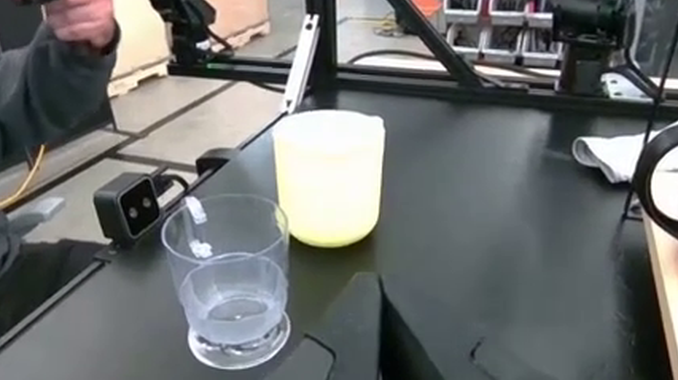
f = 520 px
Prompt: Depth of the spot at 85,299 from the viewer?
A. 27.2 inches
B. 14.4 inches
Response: B. 14.4 inches

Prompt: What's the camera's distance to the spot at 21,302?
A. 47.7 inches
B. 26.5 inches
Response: B. 26.5 inches

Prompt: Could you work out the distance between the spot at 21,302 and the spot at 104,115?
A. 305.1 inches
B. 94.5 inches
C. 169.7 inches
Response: B. 94.5 inches

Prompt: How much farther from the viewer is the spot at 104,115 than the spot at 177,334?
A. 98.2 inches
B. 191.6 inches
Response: A. 98.2 inches

